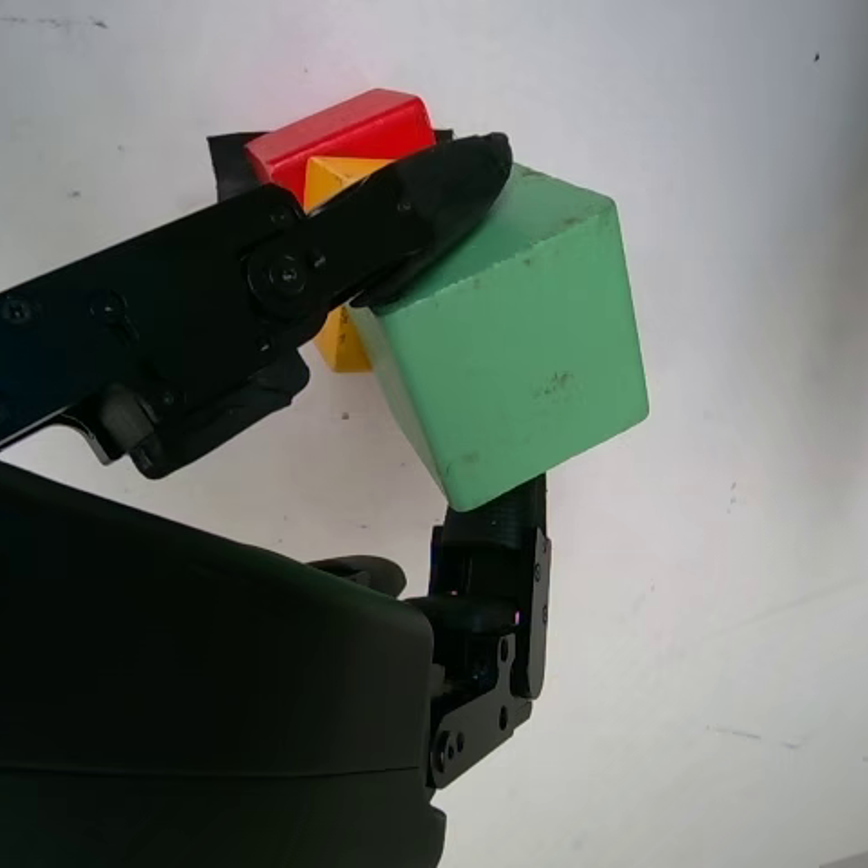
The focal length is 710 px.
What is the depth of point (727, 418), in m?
0.354
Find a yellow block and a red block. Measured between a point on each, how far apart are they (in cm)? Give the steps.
Yellow block: at (330, 172), depth ≈ 17.3 cm
Red block: at (382, 125), depth ≈ 19.8 cm
Gap across the image ≈ 2.6 cm
Depth gap = 19.8 − 17.3 = 2.5 cm
Total distance = √(gap across the image² + depth gap²) = √(2.6² + 2.5²) = 3.6 cm
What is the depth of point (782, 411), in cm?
36.2
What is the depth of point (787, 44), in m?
0.268
